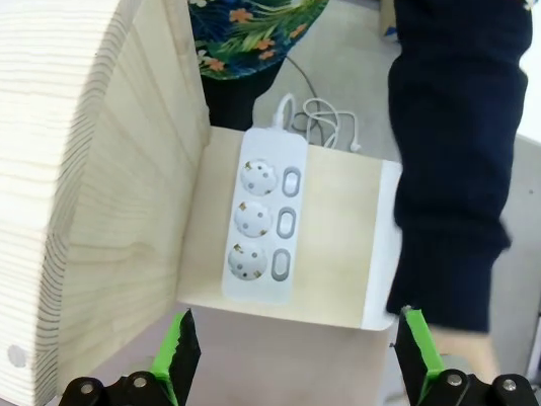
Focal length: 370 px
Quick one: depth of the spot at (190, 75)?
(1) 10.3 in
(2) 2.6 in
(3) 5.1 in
(1) 10.3 in
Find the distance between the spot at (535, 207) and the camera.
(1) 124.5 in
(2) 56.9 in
(2) 56.9 in
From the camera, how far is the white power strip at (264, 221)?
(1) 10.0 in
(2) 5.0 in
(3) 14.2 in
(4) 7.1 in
(3) 14.2 in
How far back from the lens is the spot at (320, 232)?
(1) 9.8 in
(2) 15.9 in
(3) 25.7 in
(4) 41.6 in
(2) 15.9 in
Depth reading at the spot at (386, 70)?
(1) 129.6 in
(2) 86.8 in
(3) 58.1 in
(3) 58.1 in
